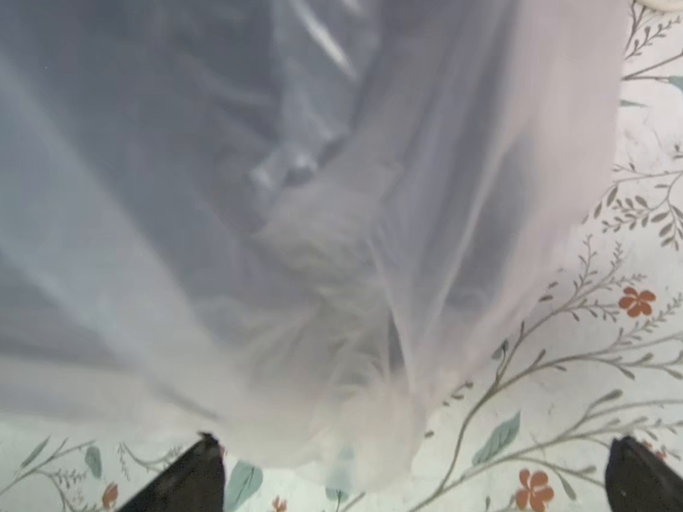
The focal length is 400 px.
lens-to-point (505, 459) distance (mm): 173
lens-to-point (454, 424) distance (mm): 190
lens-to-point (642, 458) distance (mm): 74
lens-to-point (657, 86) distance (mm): 195
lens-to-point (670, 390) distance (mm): 150
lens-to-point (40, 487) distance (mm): 304
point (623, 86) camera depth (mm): 204
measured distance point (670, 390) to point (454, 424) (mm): 95
